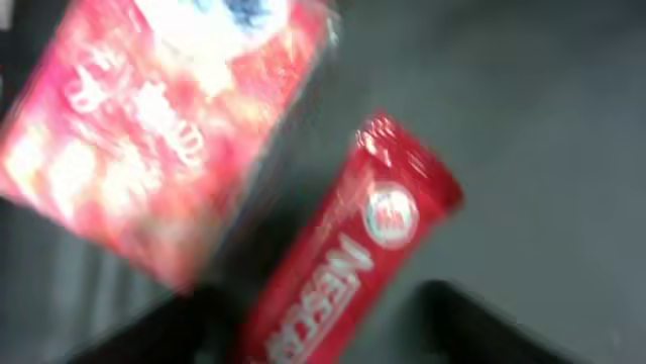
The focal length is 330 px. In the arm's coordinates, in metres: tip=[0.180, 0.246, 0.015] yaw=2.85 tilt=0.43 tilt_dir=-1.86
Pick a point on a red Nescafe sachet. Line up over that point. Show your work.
Red Nescafe sachet: pixel (347, 264)
Where the gripper would land: (320, 298)
Gap right in the image ≈ 0.006 m
Gap up in the image ≈ 0.015 m
Image right, in the arm's axes = (cos(yaw), sin(yaw)) = (cos(2.85), sin(2.85)) = (-0.958, 0.287)
Image up, in the arm's axes = (-sin(yaw), cos(yaw)) = (-0.287, -0.958)
Move = gap right × image right + gap up × image up = 0.006 × (-0.958, 0.287) + 0.015 × (-0.287, -0.958) = (-0.010, -0.013) m
New position = tip + move = (0.180, 0.246) + (-0.010, -0.013) = (0.170, 0.233) m
Length of the move = √((-0.010)² + (-0.013)²) = 0.016 m
Lined up before moving (within 0.02 m)? 0.016 < 0.02, so yes
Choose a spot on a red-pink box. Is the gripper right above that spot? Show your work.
Red-pink box: pixel (162, 120)
Where the gripper would land: (320, 298)
Gap right in the image ≈ -0.035 m
Gap up in the image ≈ 0.048 m
Image right, in the arm's axes = (cos(yaw), sin(yaw)) = (cos(2.85), sin(2.85)) = (-0.958, 0.287)
Image up, in the arm's axes = (-sin(yaw), cos(yaw)) = (-0.287, -0.958)
Move = gap right × image right + gap up × image up = -0.035 × (-0.958, 0.287) + 0.048 × (-0.287, -0.958) = (0.020, -0.056) m
New position = tip + move = (0.180, 0.246) + (0.020, -0.056) = (0.200, 0.190) m
Length of the move = √(0.020² + (-0.056)²) = 0.059 m
Lined up (within 0.02 m)? 0.059 ≥ 0.02, so no
